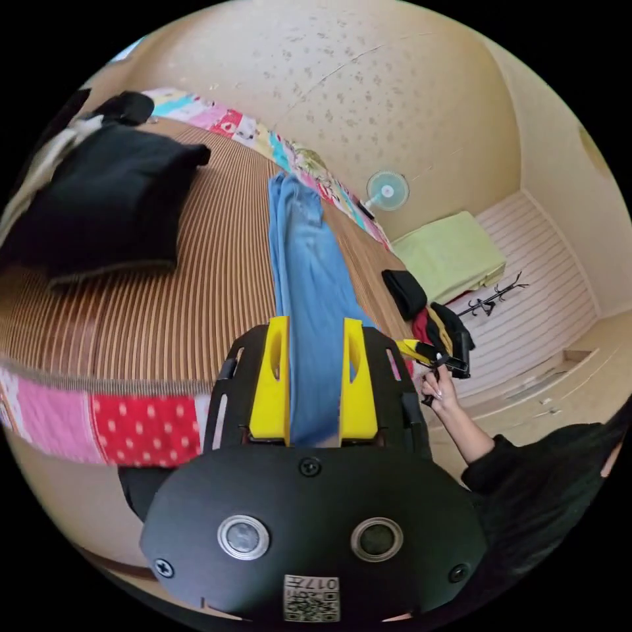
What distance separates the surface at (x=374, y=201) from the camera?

about 141 cm

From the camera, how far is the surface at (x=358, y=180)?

about 142 cm

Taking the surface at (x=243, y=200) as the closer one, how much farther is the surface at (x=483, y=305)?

about 150 cm

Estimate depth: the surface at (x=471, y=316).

about 201 cm

